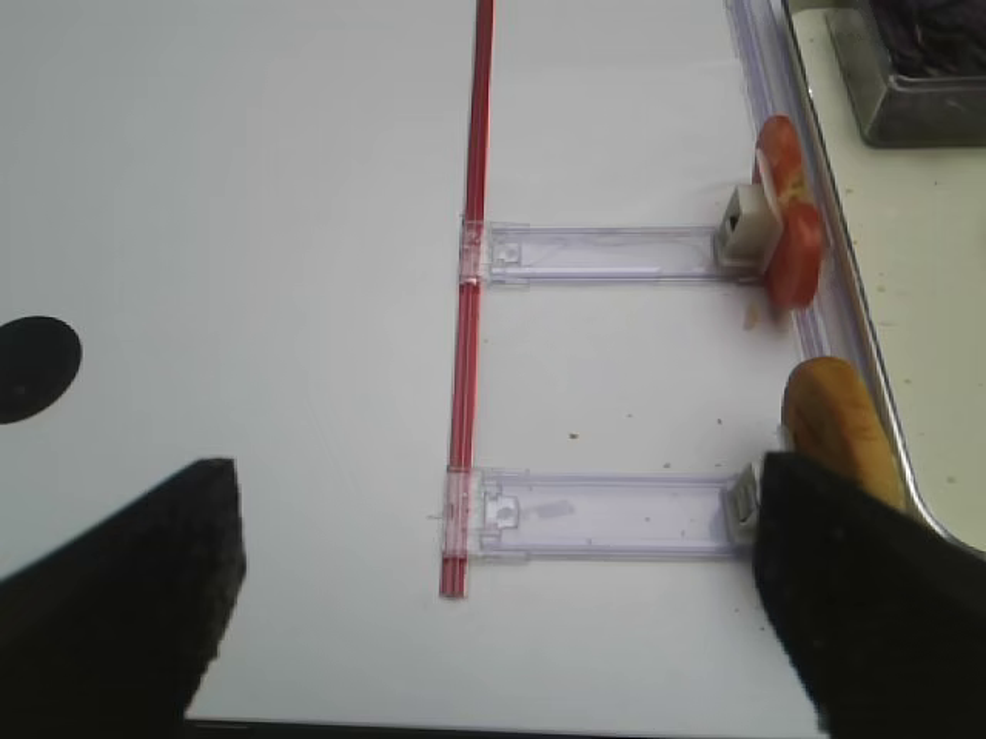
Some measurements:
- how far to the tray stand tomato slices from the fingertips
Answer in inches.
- 10.0 inches.
